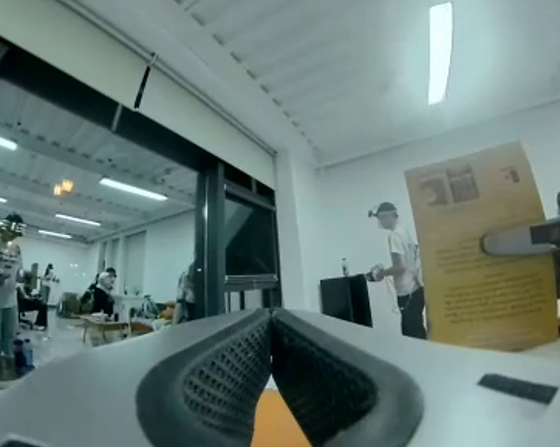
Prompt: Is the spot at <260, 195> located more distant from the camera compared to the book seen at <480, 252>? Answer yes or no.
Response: yes

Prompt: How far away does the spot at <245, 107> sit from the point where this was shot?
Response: 204 cm

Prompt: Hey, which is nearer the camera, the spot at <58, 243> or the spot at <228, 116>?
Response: the spot at <228, 116>

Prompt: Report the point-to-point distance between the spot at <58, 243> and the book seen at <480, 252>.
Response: 680 cm

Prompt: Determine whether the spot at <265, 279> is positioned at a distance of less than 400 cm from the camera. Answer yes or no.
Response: yes

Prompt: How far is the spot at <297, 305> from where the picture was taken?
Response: 241 cm

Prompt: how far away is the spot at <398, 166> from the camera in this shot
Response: 320 cm

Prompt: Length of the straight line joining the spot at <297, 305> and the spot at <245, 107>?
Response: 207 cm

